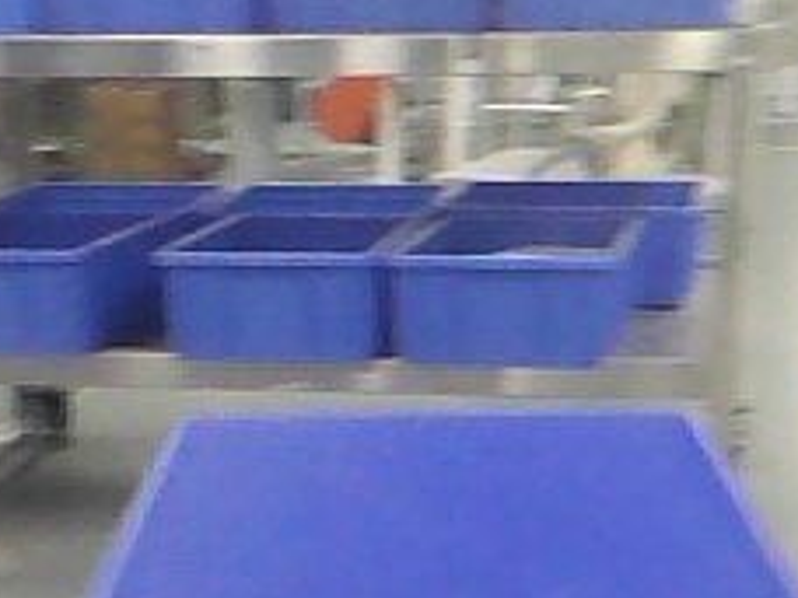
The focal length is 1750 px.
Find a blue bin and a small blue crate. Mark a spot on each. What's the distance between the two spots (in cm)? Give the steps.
Blue bin: pixel (274, 285), depth ≈ 258.3 cm
Small blue crate: pixel (498, 285), depth ≈ 253.2 cm
Difference across the image ≈ 32.9 cm
Depth difference = 258.3 - 253.2 = 5.1 cm
Straight-line distance = √(difference across the image² + depth difference²) = √(32.9² + 5.1²) = 33.3 cm
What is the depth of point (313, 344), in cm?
261.2
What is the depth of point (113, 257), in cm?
273.5
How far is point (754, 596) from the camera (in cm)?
9.9
